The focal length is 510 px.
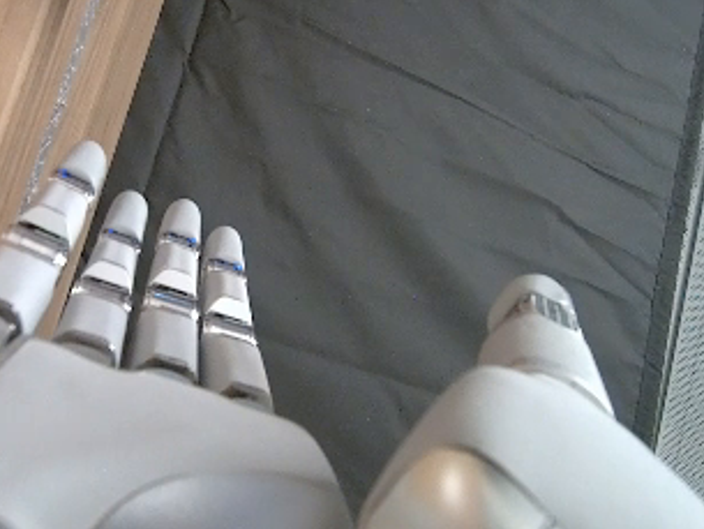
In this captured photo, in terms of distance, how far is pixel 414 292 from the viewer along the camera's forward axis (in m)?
0.750

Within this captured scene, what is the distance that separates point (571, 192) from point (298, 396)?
505 mm

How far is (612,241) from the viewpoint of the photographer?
2.942 feet

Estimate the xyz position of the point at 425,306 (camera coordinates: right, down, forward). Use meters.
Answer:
(0.092, 0.052, 0.756)

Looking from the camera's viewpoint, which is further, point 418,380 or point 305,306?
point 418,380

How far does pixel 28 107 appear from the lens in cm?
26.6

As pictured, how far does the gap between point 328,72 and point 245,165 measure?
0.563ft

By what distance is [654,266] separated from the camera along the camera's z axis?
92.8 centimetres

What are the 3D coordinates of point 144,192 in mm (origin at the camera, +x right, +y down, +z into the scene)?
(-258, -83, 595)

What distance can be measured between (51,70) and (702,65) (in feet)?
3.438

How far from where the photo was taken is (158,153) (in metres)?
0.605

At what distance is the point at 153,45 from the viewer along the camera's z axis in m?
0.604

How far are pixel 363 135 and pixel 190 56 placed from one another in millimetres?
255

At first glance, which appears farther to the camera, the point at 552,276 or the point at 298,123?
the point at 552,276

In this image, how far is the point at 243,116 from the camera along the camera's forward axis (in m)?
0.655

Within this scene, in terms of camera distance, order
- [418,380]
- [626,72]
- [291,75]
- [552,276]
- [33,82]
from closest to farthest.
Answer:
[33,82]
[291,75]
[418,380]
[552,276]
[626,72]

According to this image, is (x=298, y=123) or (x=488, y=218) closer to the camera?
(x=298, y=123)

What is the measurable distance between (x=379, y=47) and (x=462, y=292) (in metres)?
0.340

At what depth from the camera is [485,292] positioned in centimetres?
79.7

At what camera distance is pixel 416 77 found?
0.769m

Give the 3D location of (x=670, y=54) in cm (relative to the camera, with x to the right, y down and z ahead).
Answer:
(49.6, -31.9, 97.5)

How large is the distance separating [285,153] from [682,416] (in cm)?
156.4

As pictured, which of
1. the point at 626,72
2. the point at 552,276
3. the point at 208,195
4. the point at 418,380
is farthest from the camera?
the point at 626,72
